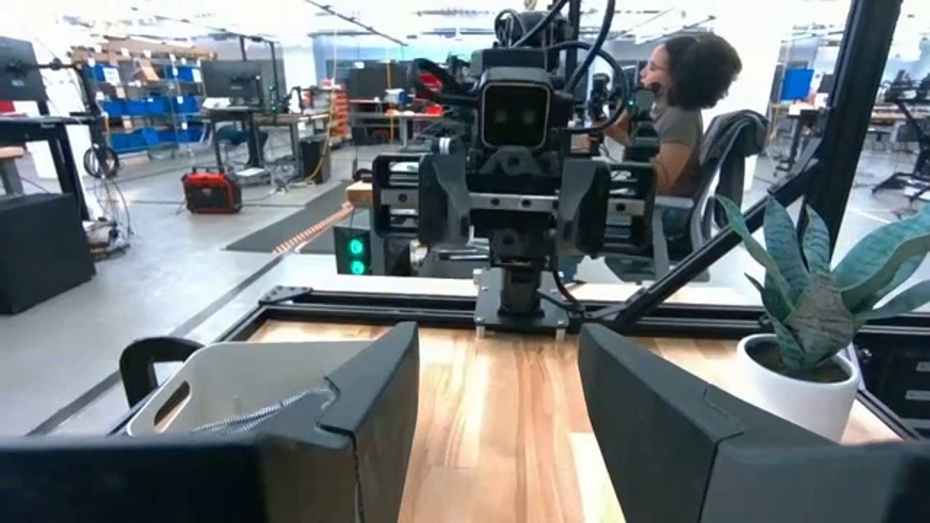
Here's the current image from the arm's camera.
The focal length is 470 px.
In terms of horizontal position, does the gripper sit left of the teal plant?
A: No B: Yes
B: Yes
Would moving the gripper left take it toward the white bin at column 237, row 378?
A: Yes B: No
A: Yes
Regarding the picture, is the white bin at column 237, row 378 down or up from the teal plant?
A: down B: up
A: down
